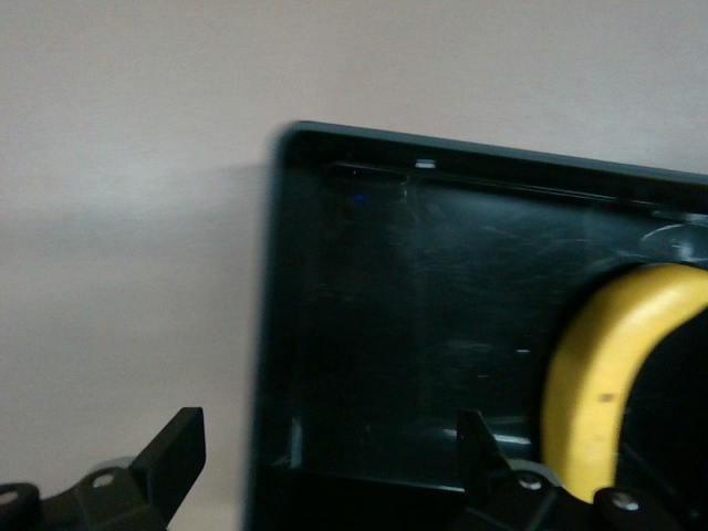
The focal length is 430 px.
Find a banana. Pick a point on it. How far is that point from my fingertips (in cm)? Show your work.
Where the fingertips would meet: at (330, 432), depth: about 16.4 cm
Banana: at (603, 349), depth: about 24.9 cm
Forward = object depth - fingertip depth = 24.9 - 16.4 = 8.5 cm
Right of the fingertips: about 15.4 cm
Down from the fingertips: about -1.6 cm
Total distance = sqrt(forward^2 + right^2 + down^2) = sqrt(8.5^2 + 15.4^2 + (-1.6)^2) = 17.7 cm
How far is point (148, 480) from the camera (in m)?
0.114
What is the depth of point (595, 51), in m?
0.252
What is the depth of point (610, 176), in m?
0.185
